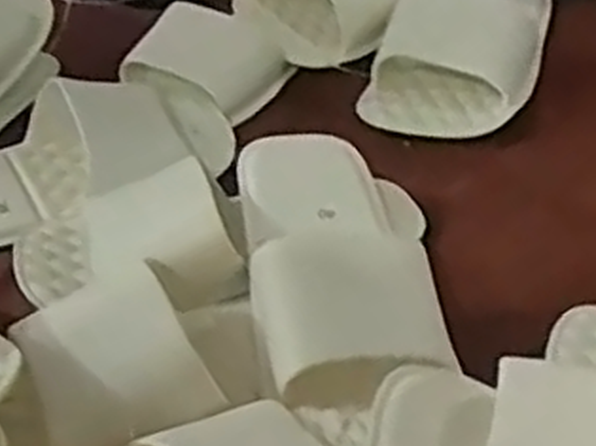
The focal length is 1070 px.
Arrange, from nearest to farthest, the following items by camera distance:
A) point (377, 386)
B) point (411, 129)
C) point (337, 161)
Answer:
point (377, 386) → point (337, 161) → point (411, 129)

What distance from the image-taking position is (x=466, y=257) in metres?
0.623

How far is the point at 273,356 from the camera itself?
0.576 m

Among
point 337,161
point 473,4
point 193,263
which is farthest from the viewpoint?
point 473,4

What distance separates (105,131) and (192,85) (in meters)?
0.079

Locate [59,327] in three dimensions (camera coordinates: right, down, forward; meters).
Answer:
(-0.118, 0.052, 0.524)

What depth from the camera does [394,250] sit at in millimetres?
556

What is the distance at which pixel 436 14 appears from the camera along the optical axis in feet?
2.614

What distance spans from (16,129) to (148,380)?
11.28 inches

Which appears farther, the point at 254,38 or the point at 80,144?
the point at 254,38

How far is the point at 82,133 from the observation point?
0.699 m

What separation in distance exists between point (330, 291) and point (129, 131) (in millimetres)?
214

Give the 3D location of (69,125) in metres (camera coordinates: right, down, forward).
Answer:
(-0.150, -0.064, 0.694)

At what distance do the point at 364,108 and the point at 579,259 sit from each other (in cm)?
19.0

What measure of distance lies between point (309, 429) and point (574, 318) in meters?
0.164

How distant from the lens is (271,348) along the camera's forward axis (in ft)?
1.882

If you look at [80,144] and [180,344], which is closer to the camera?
[180,344]

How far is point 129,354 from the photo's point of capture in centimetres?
50.9

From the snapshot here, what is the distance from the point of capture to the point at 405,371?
1.641 feet

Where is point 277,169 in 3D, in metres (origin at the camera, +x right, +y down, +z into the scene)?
(-0.012, -0.032, 0.625)

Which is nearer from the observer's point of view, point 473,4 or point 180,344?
point 180,344

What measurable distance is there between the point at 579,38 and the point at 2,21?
447 millimetres

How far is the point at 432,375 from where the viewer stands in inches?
19.78
